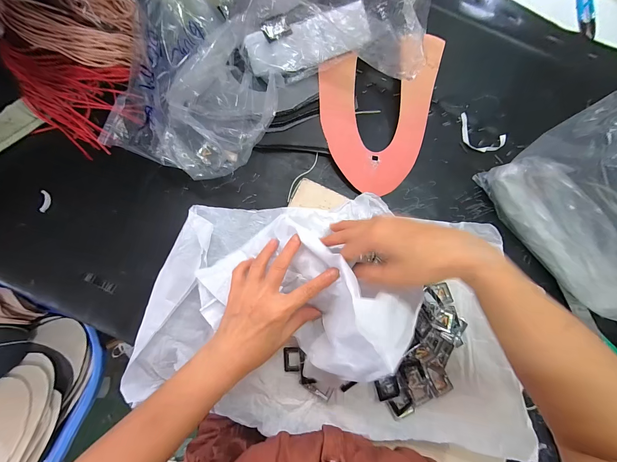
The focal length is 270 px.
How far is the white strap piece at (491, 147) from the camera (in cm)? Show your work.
Opposite edges: (460, 118), (505, 142)
True span ≈ 8.7 cm
Apparent span = √((505 − 460)² + (142 − 118)²) = 51 px
Distance = focal length × true span / apparent span = 270 × 8.7 / 51 = 46.1 cm
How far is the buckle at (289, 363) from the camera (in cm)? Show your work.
Opposite edges: (291, 346), (291, 372)
True span ≈ 3.2 cm
Apparent span = 372 − 346 = 26 px
Distance = focal length × true span / apparent span = 270 × 3.2 / 26 = 33.2 cm
